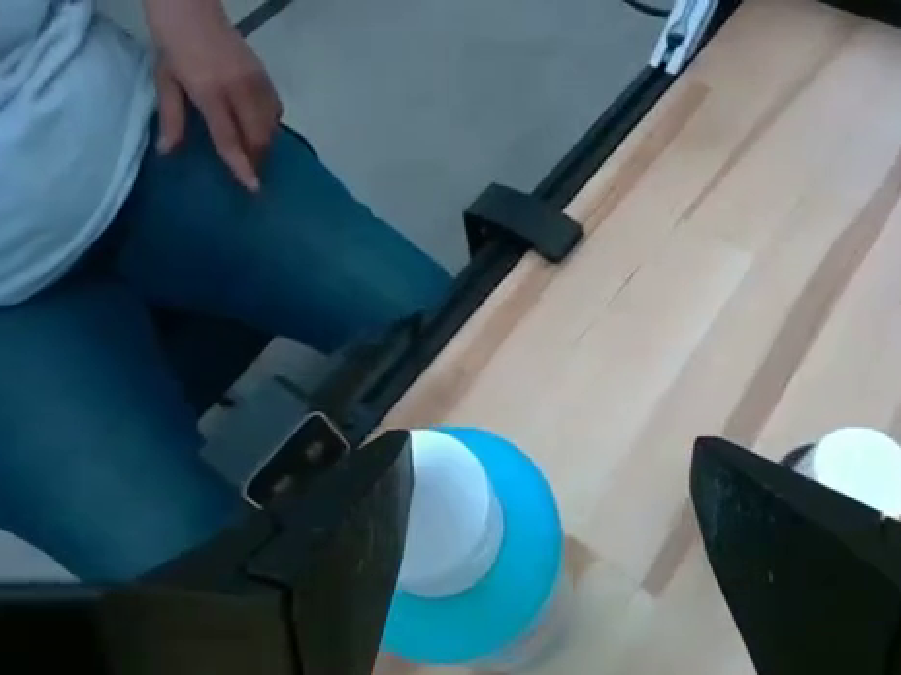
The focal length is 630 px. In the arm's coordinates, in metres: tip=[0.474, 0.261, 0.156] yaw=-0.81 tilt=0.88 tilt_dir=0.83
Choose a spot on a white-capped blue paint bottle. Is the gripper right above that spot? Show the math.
White-capped blue paint bottle: at (480, 600)
Spot straight below the gripper: (555, 515)
Gap right in the picture ≈ -0.017 m
Gap up in the picture ≈ -0.017 m
Picture right, in the arm's axes = (cos(yaw), sin(yaw)) = (cos(-0.81), sin(-0.81)) = (0.689, -0.724)
Picture up, in the arm's axes = (-sin(yaw), cos(yaw)) = (0.724, 0.689)
Move = gap right × picture right + gap up × picture up = -0.017 × (0.689, -0.724) + (-0.017) × (0.724, 0.689) = (-0.024, 0.001) m
New position = tip + move = (0.474, 0.261) + (-0.024, 0.001) = (0.450, 0.262) m
Distance to move = √((-0.024)² + 0.001²) = 0.024 m
Lined up (within 0.02 m)? 0.024 ≥ 0.02, so no
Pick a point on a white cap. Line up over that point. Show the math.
White cap: at (453, 536)
Spot straight below the gripper: (555, 515)
Gap right in the picture ≈ -0.020 m
Gap up in the picture ≈ -0.009 m
Picture right, in the arm's axes = (cos(yaw), sin(yaw)) = (cos(-0.81), sin(-0.81)) = (0.689, -0.724)
Picture up, in the arm's axes = (-sin(yaw), cos(yaw)) = (0.724, 0.689)
Move = gap right × picture right + gap up × picture up = -0.020 × (0.689, -0.724) + (-0.009) × (0.724, 0.689) = (-0.020, 0.008) m
New position = tip + move = (0.474, 0.261) + (-0.020, 0.008) = (0.454, 0.269) m
Distance to move = √((-0.020)² + 0.008²) = 0.022 m
Already lined up (within 0.02 m)? 0.022 ≥ 0.02, so no
